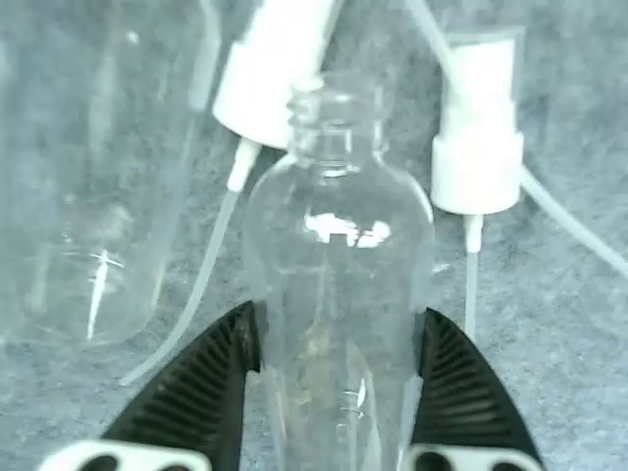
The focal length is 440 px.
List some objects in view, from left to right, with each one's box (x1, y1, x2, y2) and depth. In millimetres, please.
- white spray pump: [120, 0, 343, 386]; 99 mm
- white spray pump: [431, 29, 524, 339]; 108 mm

